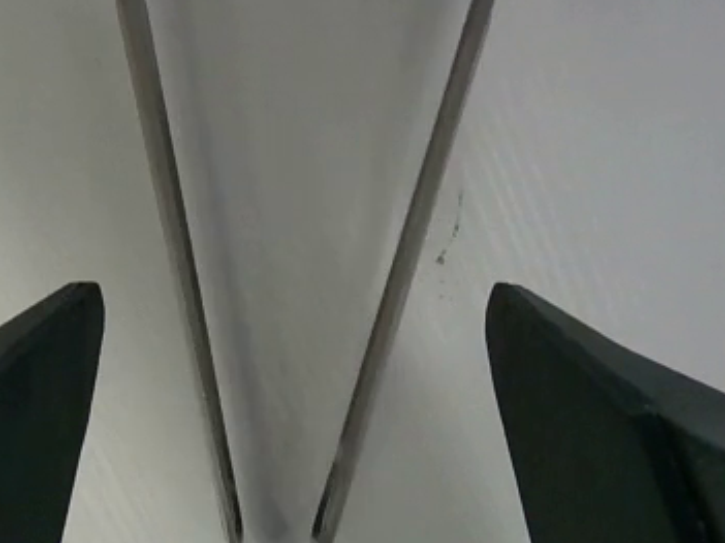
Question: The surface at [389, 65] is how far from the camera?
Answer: ~23.1 cm

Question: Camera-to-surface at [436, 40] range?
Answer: ~23.1 cm

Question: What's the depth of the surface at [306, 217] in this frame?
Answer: ~24.0 cm

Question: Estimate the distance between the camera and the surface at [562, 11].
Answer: ~23.4 cm

